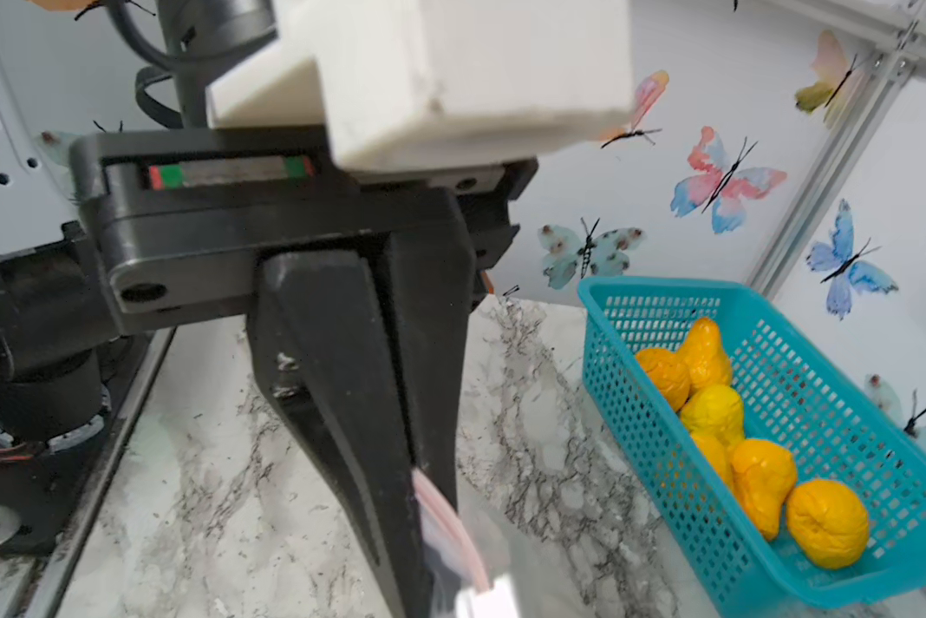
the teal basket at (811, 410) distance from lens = 61.6 centimeters
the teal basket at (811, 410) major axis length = 35.6 centimeters
